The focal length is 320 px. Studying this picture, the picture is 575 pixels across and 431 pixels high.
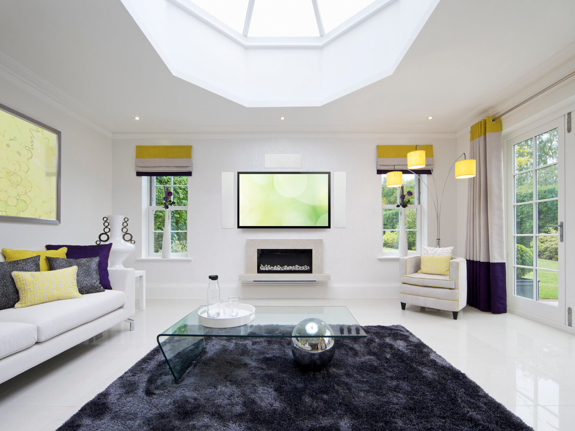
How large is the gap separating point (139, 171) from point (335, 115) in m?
3.01

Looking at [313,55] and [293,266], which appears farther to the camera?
[293,266]

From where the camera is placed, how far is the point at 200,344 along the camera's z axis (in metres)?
2.43

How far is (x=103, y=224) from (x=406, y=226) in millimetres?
4544

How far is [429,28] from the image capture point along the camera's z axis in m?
2.46

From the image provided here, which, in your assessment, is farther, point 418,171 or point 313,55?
point 418,171

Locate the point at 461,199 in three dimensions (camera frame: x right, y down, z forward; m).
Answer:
(2.58, -0.24, 4.68)

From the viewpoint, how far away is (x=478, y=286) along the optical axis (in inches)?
157

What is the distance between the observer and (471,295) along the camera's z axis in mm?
4118

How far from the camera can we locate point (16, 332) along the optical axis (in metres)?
1.86

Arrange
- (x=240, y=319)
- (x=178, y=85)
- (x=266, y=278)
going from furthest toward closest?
(x=266, y=278), (x=178, y=85), (x=240, y=319)

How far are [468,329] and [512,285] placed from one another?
46.4 inches

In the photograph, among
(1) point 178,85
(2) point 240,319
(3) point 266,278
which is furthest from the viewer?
(3) point 266,278

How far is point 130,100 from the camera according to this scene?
149 inches

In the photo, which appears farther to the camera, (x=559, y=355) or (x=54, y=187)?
(x=54, y=187)

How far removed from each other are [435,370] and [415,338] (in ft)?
2.27

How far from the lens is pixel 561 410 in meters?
1.70

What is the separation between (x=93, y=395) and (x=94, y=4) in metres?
2.54

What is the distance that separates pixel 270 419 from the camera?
1.60 meters

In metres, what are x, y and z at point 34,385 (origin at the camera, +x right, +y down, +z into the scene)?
(-1.61, 1.08, 2.04)

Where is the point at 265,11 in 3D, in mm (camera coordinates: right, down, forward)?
(-242, -2215, 3437)

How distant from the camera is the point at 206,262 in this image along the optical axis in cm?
478

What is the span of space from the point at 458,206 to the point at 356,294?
203cm
